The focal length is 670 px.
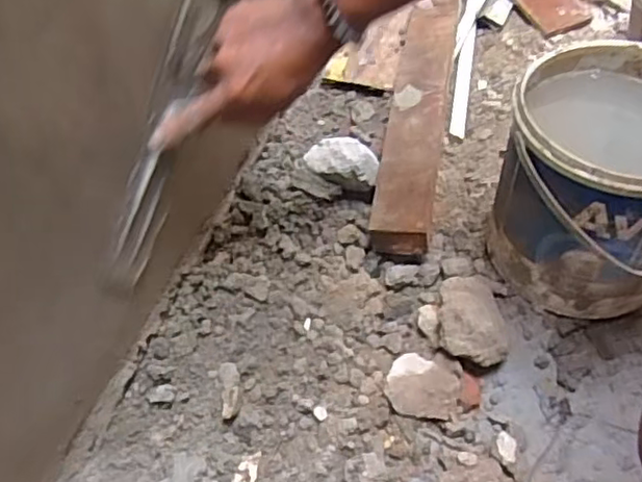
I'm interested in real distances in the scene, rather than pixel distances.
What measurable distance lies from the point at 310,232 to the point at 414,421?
8.54 inches

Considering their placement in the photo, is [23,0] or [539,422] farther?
[539,422]

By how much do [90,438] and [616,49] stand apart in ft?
1.88

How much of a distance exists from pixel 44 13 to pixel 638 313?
0.57m

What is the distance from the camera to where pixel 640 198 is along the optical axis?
509mm

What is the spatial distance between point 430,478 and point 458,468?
2.5cm

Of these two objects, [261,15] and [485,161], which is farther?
[485,161]

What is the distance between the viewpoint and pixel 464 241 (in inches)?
27.99

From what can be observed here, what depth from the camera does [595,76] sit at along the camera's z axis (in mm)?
618

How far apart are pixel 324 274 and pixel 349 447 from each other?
177 mm

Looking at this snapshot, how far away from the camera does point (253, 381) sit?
611mm

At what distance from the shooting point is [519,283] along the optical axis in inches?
25.53

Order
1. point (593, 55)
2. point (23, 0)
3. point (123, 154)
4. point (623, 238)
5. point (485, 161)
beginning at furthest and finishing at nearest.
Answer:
point (485, 161) → point (593, 55) → point (623, 238) → point (123, 154) → point (23, 0)

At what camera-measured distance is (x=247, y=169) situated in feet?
2.43

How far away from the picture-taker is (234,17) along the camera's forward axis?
1.663 ft

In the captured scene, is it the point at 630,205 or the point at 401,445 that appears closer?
the point at 630,205

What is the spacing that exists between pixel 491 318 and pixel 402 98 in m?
0.28

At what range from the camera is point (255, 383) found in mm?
610

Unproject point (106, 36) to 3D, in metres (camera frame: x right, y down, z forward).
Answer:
(-0.145, -0.138, 0.446)

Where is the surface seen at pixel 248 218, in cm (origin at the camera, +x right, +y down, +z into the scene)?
(-7.8, -2.4, 70.5)

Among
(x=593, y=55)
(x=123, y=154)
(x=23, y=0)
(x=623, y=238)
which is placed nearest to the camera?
(x=23, y=0)

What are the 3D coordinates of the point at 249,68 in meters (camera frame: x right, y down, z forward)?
(-0.055, -0.131, 0.501)

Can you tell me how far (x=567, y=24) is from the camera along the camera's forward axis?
2.890 ft
